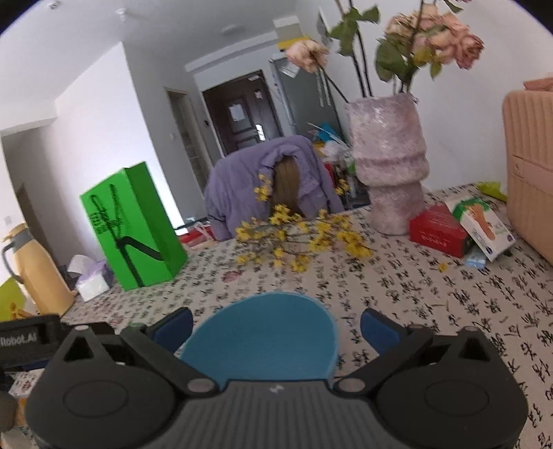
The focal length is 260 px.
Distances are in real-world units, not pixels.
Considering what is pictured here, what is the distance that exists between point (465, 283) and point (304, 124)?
2.919 meters

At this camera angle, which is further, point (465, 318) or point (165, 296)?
point (165, 296)

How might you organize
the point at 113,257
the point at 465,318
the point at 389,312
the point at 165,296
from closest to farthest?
1. the point at 465,318
2. the point at 389,312
3. the point at 165,296
4. the point at 113,257

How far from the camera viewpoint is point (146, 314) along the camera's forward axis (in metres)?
0.456

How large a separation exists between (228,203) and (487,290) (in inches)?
42.23

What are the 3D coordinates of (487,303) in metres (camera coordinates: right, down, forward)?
(0.255, 0.066, 0.229)

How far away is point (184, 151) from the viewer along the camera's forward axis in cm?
324.6

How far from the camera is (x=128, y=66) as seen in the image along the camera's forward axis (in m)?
2.022

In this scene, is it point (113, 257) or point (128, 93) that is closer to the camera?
point (113, 257)

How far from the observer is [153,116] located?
2.549 meters

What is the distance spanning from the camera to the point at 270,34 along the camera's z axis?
3313mm

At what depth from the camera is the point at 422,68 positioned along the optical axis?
0.648 metres

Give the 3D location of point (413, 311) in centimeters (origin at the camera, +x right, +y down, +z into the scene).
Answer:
(16.5, 7.5, 27.5)

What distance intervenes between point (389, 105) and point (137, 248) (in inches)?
22.77

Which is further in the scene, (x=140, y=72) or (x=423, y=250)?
(x=140, y=72)

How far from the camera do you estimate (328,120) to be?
8.883 feet

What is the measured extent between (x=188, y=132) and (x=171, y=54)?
55.46 inches

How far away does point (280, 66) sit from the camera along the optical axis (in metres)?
2.446

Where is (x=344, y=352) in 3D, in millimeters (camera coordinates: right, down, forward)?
(74, 114, 260)

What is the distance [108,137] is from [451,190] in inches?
131.98

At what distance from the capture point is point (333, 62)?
186.0 cm

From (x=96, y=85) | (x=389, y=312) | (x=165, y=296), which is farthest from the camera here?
(x=96, y=85)

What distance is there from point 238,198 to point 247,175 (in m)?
0.113
